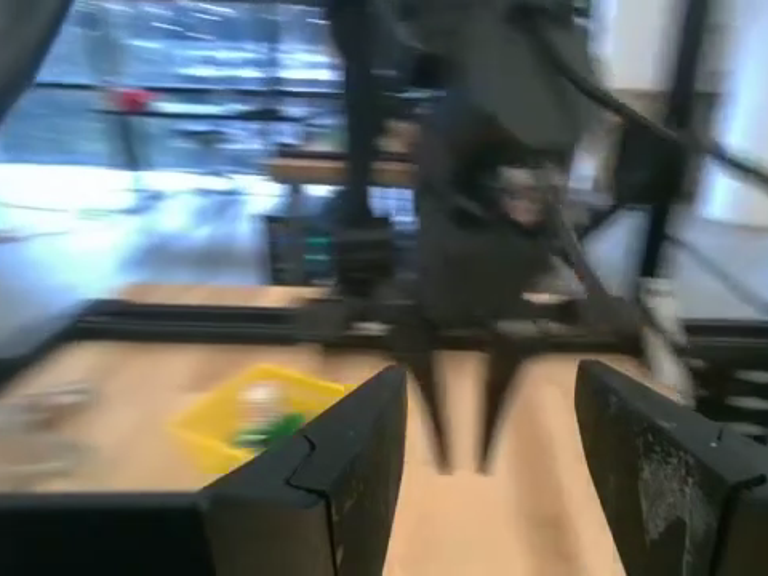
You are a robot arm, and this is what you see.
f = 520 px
Please report the left/right offset of the yellow bin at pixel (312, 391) from the gripper.
(a) 5.8 inches left
(b) 5.8 inches right
a

How far does the TCP still need to travel forward to reach the level of the yellow bin?
(a) 13.9 inches
(b) 7.0 inches
a

